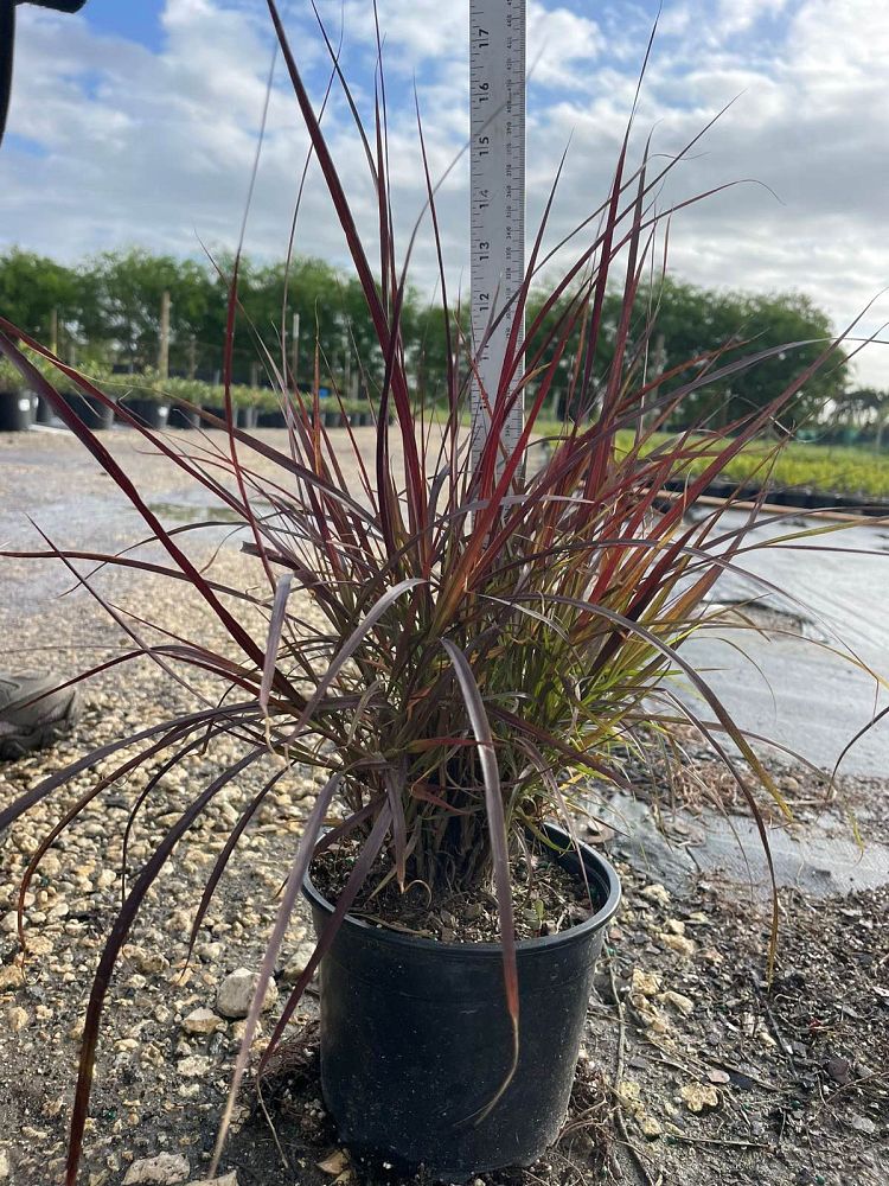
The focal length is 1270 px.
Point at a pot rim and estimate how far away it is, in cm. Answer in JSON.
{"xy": [494, 948], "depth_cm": 62.3}
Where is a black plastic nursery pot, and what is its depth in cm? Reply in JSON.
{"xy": [454, 1037], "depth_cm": 65.3}
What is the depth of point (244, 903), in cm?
95.2
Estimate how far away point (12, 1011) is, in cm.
81.0
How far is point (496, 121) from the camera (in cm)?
95.6
